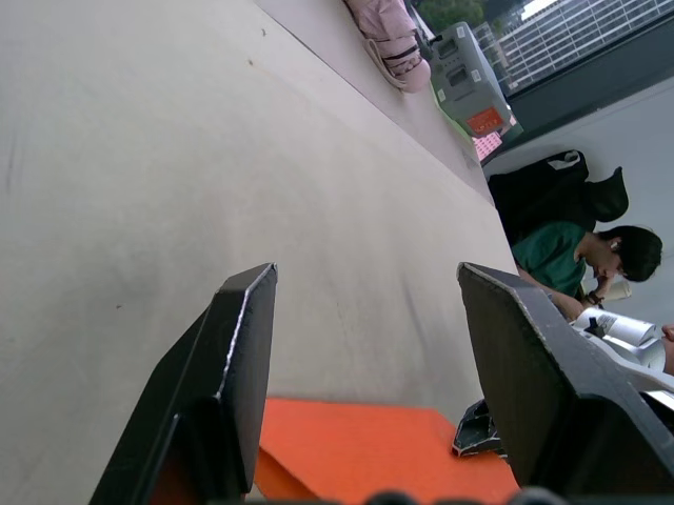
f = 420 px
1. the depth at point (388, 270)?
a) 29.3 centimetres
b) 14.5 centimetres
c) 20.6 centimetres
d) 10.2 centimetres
a) 29.3 centimetres
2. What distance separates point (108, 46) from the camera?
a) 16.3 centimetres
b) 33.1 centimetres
a) 16.3 centimetres
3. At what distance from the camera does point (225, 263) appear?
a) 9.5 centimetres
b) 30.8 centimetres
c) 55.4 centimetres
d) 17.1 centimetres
d) 17.1 centimetres
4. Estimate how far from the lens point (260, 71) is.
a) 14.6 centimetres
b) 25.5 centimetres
b) 25.5 centimetres
